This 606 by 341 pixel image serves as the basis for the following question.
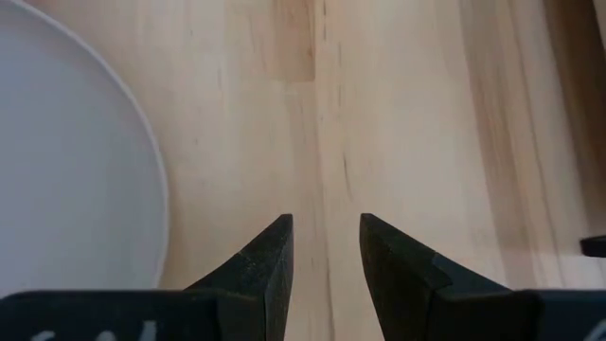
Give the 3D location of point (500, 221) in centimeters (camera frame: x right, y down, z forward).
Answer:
(12.6, 3.1, 19.4)

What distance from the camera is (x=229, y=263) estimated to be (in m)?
0.069

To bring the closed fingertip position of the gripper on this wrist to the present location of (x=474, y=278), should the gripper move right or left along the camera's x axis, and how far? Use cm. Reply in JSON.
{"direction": "right", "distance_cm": 2.5}

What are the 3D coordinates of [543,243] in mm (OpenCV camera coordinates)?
(159, 47, 201)

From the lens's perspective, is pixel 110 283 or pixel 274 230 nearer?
pixel 274 230

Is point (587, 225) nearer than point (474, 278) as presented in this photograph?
No

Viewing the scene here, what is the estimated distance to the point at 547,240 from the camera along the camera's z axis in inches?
7.95

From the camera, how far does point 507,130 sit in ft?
0.683

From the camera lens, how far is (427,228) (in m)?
0.177

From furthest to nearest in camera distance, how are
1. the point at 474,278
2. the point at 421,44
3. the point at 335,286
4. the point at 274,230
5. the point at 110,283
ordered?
the point at 421,44, the point at 335,286, the point at 110,283, the point at 274,230, the point at 474,278

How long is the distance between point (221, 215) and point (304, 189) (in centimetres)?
4.3

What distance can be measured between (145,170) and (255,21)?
0.098 metres

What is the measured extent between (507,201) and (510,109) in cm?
6.5

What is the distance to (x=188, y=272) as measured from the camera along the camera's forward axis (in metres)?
0.139

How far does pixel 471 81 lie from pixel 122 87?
0.207 metres

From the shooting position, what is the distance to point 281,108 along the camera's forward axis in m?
0.164

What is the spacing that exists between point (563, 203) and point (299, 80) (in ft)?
0.660

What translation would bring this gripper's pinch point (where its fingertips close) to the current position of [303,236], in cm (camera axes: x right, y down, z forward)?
(-1.0, 1.4, 4.7)

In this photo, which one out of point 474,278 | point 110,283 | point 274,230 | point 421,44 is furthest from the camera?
point 421,44

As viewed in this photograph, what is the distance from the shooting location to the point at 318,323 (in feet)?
0.506

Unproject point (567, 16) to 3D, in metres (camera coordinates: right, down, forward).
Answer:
(0.214, -0.126, 0.246)

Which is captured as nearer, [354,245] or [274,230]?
[274,230]

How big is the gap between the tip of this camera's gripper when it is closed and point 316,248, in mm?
53

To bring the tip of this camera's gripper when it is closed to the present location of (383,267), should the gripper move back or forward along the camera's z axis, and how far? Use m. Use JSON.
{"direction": "back", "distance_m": 0.027}

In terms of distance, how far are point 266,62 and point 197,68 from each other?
3.6 centimetres

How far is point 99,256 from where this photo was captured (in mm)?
130

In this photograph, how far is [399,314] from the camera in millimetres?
74
